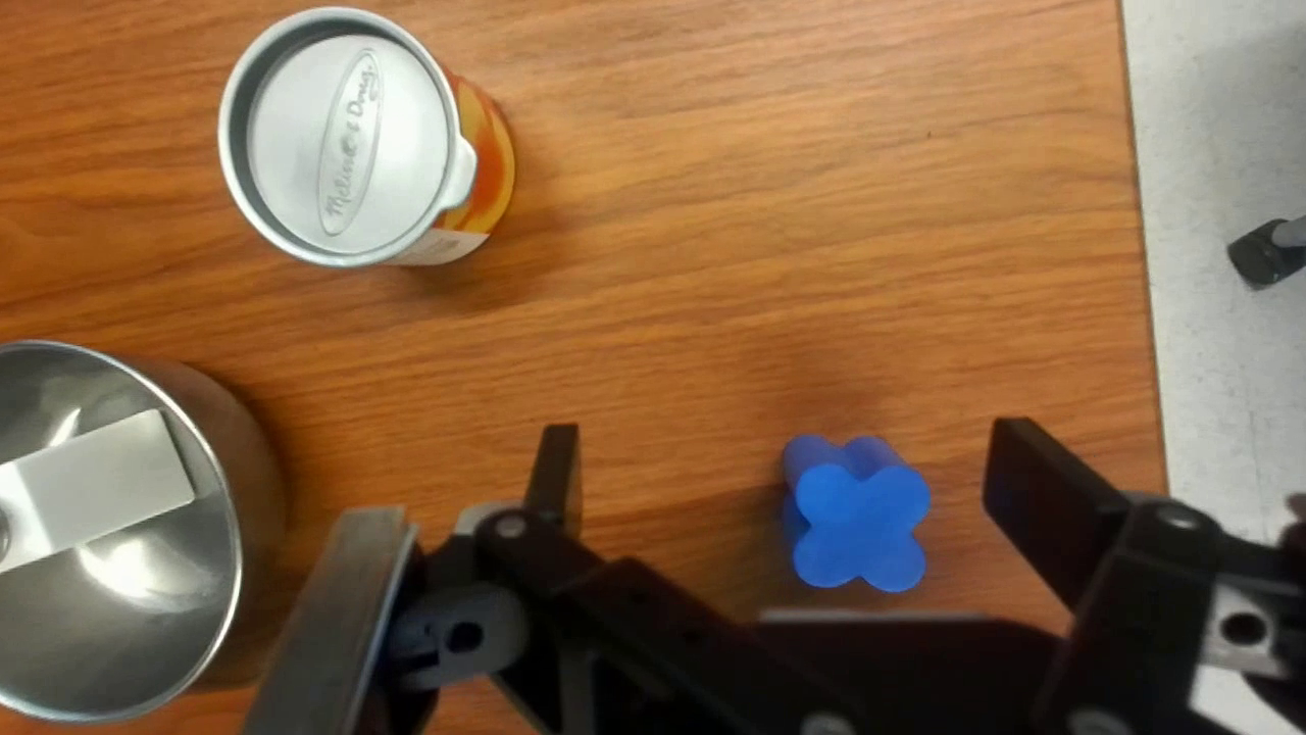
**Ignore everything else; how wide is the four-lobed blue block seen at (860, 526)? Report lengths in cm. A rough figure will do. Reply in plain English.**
A grasp on the four-lobed blue block seen at (860, 526) requires a jaw opening of about 4 centimetres.

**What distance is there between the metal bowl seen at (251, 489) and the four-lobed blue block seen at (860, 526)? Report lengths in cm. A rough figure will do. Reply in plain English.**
In the real scene, the metal bowl seen at (251, 489) and the four-lobed blue block seen at (860, 526) are separated by 18 centimetres, point to point.

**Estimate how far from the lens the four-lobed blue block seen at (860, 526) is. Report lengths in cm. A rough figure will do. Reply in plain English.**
The depth of the four-lobed blue block seen at (860, 526) is 21 centimetres.

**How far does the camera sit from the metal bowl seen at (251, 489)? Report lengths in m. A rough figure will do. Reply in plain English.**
The metal bowl seen at (251, 489) has a depth from the camera of 0.23 metres.

